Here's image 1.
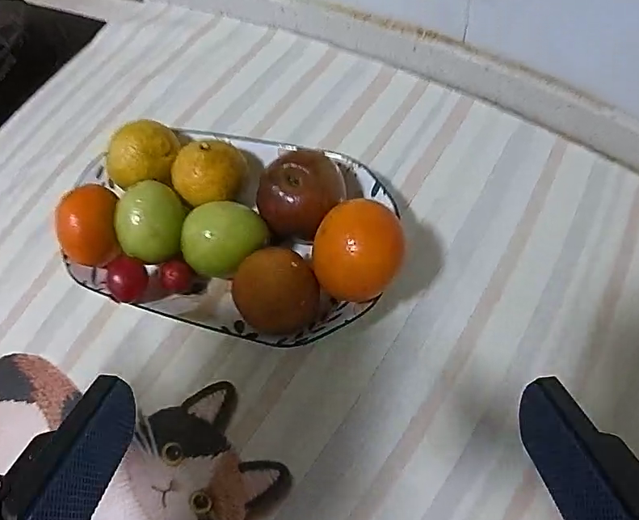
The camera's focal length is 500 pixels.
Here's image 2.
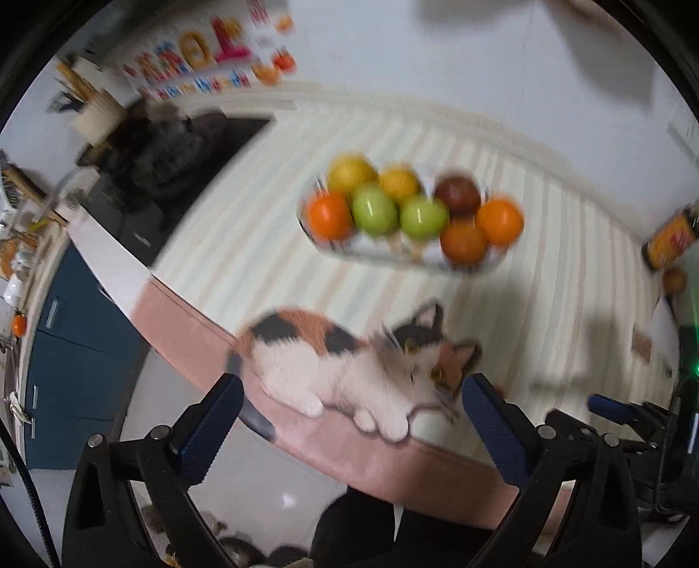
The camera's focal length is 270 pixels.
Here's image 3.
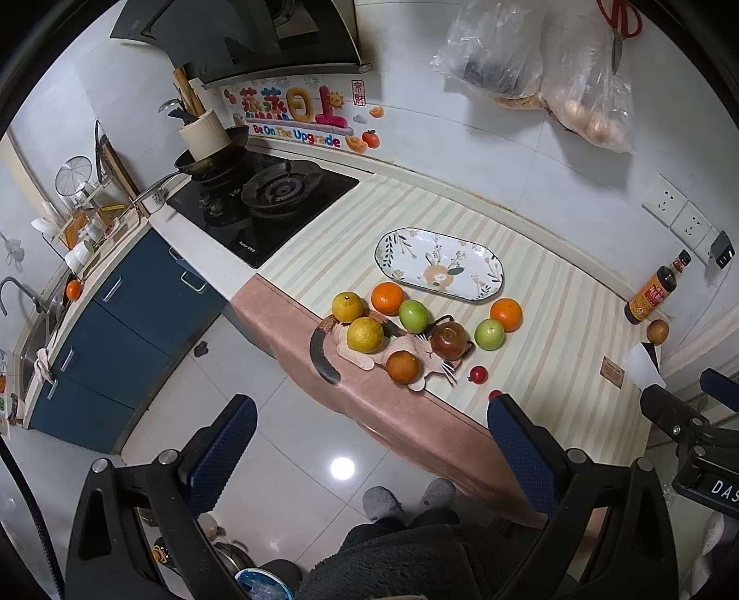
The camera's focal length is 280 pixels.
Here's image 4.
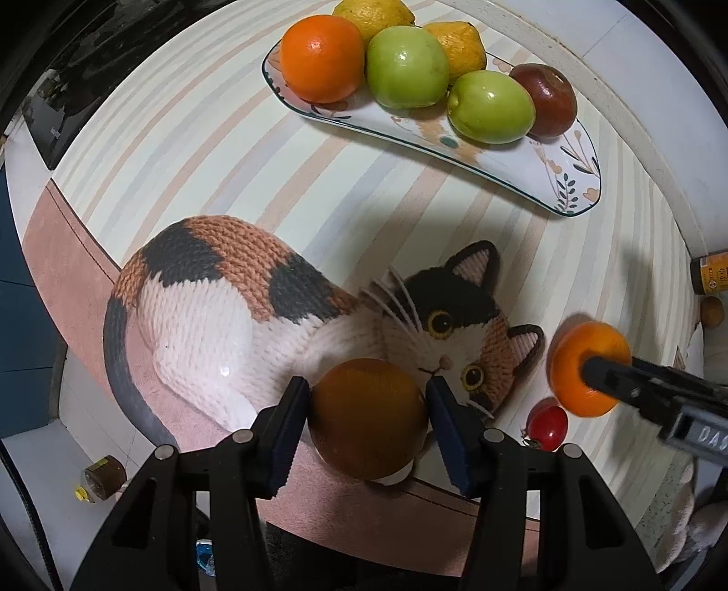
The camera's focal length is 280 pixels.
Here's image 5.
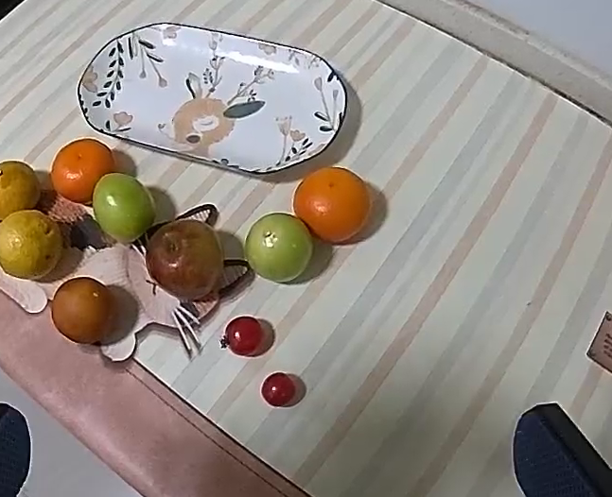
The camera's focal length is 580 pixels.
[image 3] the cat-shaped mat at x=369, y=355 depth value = 51.4 centimeters.
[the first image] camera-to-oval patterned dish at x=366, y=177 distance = 36.9 centimeters.
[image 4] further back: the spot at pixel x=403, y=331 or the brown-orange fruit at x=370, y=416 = The spot at pixel x=403, y=331.
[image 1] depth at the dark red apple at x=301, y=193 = 32.7 centimeters.
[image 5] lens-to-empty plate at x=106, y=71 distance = 58.4 centimeters.
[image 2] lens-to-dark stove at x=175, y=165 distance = 42.2 centimeters.
